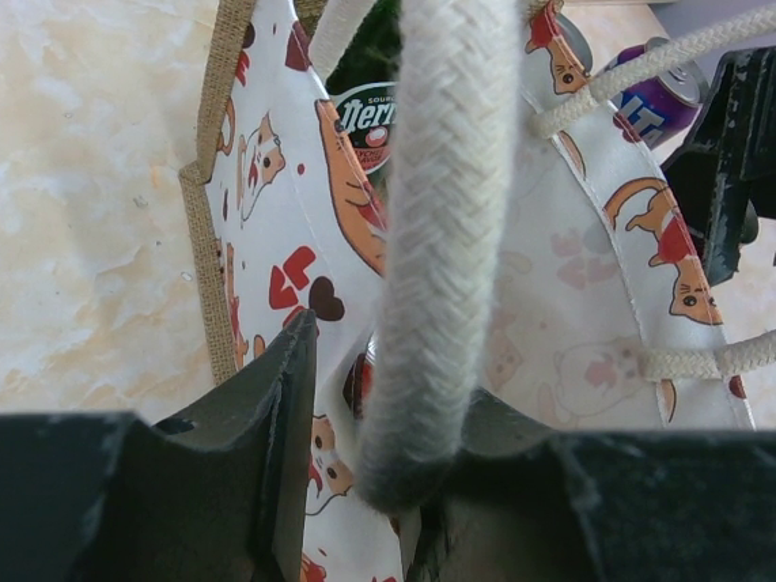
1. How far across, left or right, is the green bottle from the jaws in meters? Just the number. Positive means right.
0.003
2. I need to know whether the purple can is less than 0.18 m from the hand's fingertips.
no
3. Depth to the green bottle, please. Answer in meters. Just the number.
0.184
